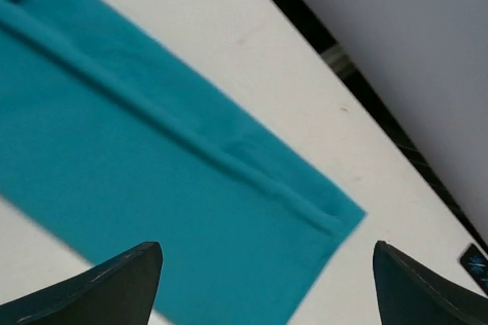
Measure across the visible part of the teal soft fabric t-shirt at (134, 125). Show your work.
Actual size ≈ 19.6 cm
Edges: (54, 234), (181, 62)
Apparent size = √((181 − 54)² + (234 − 62)²) = 214 px
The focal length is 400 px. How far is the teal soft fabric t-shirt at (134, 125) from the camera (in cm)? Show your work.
Distance = focal length × actual size ÷ apparent size = 400 × 19.6 ÷ 214 = 36.6 cm
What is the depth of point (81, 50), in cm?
36.5
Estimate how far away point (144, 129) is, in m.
0.368
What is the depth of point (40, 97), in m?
0.346
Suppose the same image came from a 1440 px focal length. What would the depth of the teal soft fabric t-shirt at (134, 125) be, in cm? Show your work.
Distance = focal length × actual size ÷ apparent size = 1440 × 19.6 ÷ 214 = 131.9 cm
